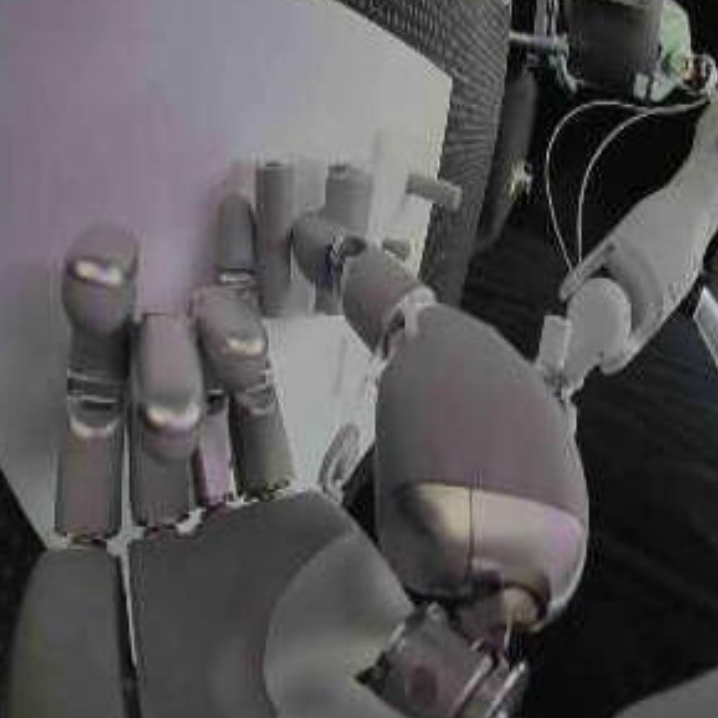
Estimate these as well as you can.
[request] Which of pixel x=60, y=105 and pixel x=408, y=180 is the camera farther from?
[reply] pixel x=408, y=180
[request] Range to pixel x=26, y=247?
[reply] The camera is 0.060 m from pixel x=26, y=247.
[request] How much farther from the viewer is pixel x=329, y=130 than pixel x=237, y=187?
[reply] 0.034 m more distance.
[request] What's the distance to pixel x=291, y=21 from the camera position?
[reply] Somewhere near 0.109 m.
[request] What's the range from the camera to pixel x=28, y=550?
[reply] 0.089 m.
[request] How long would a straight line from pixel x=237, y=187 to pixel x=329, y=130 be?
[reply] The distance is about 0.063 m.
